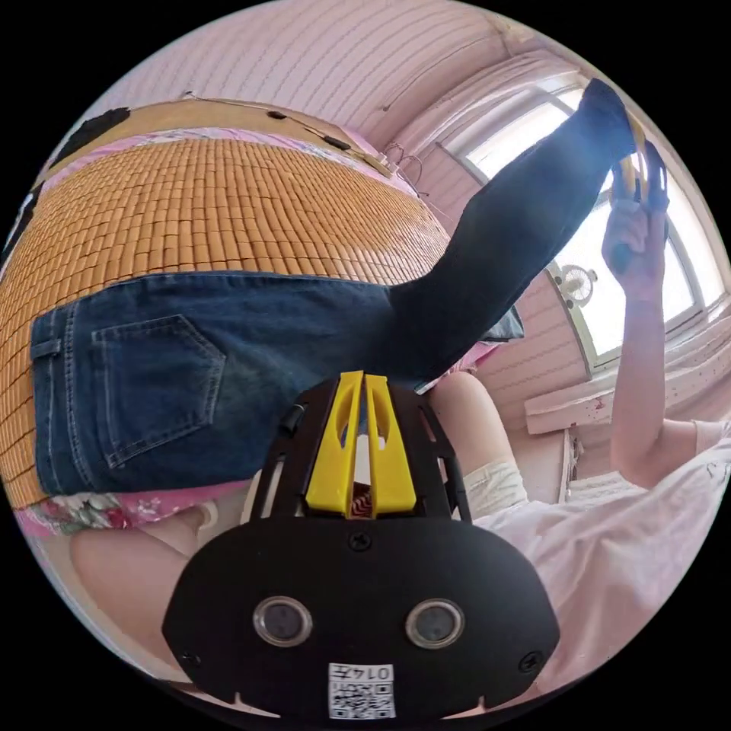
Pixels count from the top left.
Estimate the distance between the camera and pixel 479,510. I need it in centimetres.
26.3
What is the depth value of pixel 257,261 in centimetres?
30.3
For pixel 288,369 and pixel 403,481, whose distance to the camera is larger?
pixel 288,369
From this vantage point, how far off is pixel 308,314 in centimetres?
30.7
Along the viewing direction, how far away is pixel 380,235 in centimetres?
56.2
How far away does pixel 397,250 sit from the point where this was shot in centimetres?
58.2
